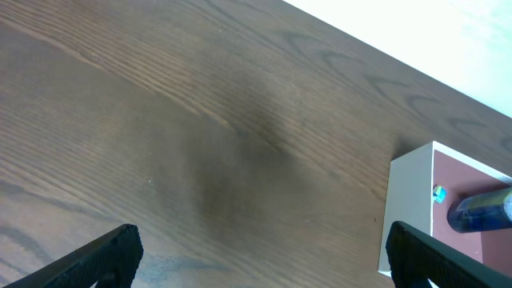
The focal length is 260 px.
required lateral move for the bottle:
Right
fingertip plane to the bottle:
8.6 inches
